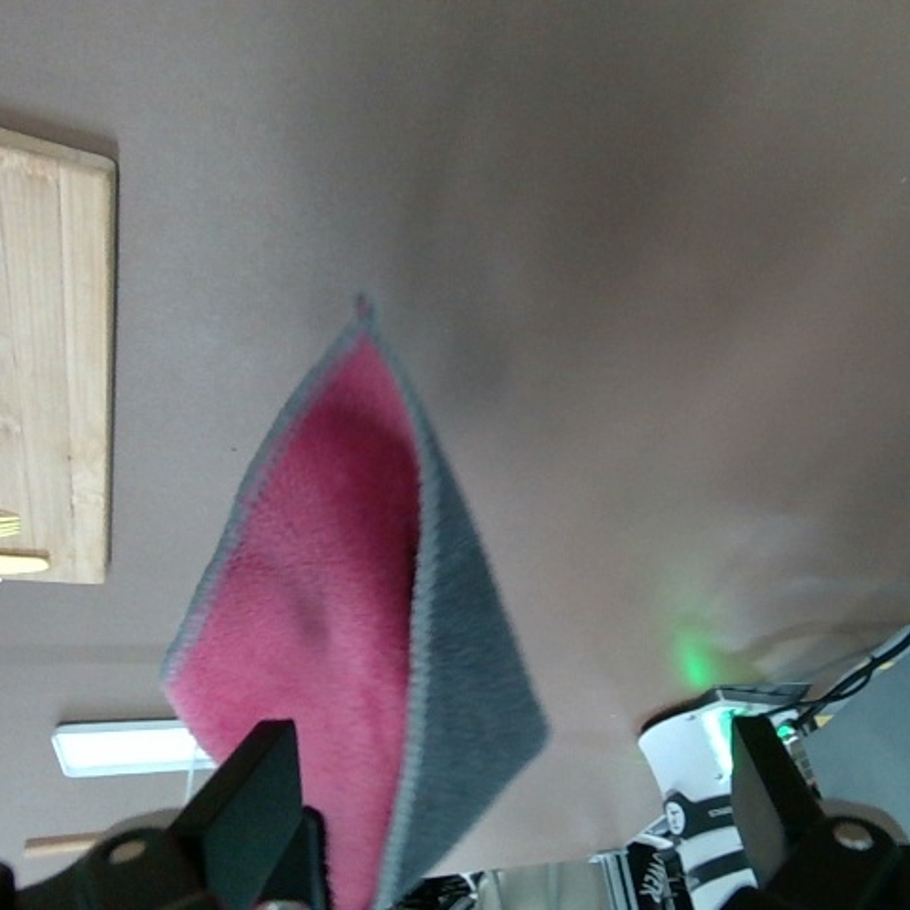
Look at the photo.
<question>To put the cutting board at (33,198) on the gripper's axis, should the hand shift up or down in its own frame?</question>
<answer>Up</answer>
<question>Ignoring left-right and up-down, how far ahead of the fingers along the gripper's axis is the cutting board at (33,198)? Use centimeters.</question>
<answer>18.0 centimeters</answer>
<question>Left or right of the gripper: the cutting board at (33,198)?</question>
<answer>Left</answer>
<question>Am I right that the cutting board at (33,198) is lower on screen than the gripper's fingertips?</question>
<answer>No</answer>
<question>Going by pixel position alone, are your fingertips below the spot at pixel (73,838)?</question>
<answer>No</answer>
